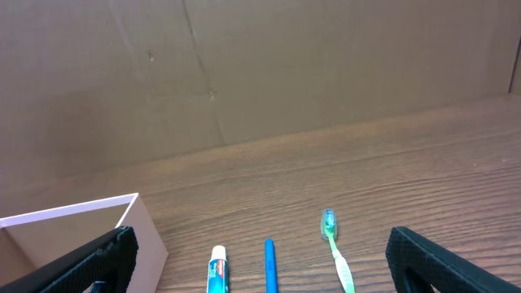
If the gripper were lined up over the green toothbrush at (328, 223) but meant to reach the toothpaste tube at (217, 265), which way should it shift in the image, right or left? left
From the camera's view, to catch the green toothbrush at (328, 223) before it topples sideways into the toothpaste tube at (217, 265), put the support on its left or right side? left
